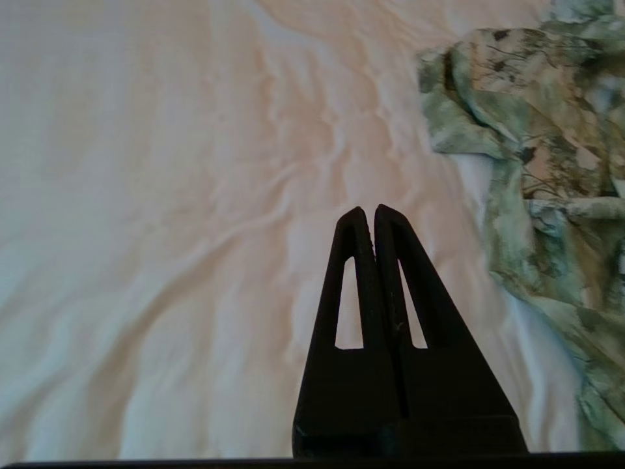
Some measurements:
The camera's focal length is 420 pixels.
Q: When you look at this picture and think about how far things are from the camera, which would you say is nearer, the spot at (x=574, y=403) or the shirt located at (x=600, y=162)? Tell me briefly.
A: The spot at (x=574, y=403), I think.
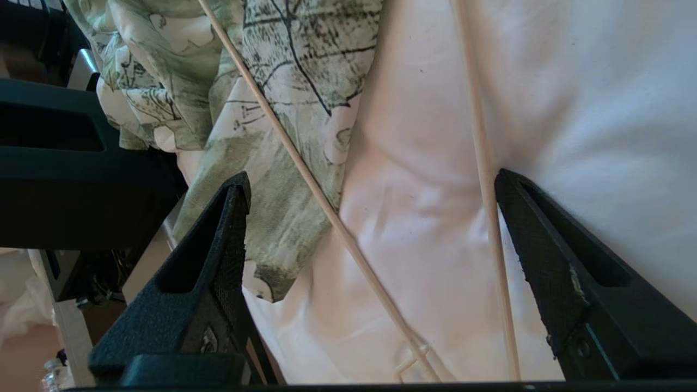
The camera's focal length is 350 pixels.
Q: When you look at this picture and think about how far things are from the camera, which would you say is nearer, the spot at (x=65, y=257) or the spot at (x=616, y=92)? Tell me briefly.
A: The spot at (x=616, y=92), I think.
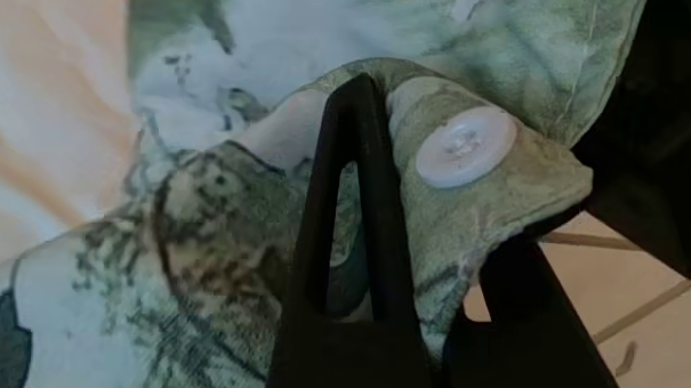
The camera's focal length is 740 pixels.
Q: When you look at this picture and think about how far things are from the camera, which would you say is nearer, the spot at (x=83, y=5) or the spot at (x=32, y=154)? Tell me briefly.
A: The spot at (x=32, y=154), I think.
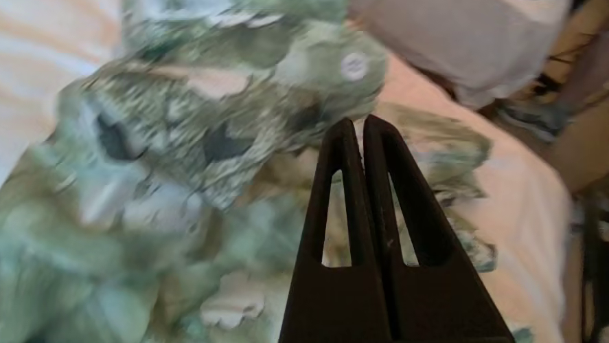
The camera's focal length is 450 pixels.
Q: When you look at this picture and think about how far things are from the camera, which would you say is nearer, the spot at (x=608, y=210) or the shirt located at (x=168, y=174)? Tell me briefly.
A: The shirt located at (x=168, y=174), I think.
